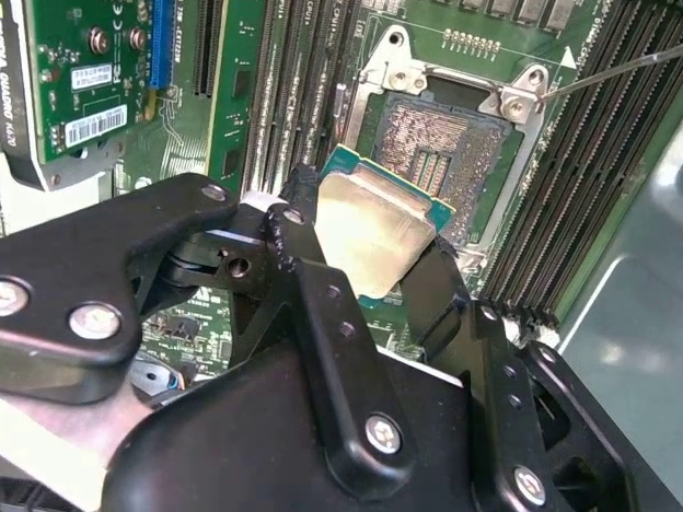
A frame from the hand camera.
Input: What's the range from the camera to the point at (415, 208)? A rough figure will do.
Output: The point at (415, 208) sits about 6 in away.
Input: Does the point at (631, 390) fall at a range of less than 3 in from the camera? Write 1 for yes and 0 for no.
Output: 0
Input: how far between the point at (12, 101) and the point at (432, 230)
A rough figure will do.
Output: I get 5 in.
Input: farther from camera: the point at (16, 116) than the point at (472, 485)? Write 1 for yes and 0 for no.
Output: 1
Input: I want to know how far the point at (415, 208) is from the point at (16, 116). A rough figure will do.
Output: roughly 4 in
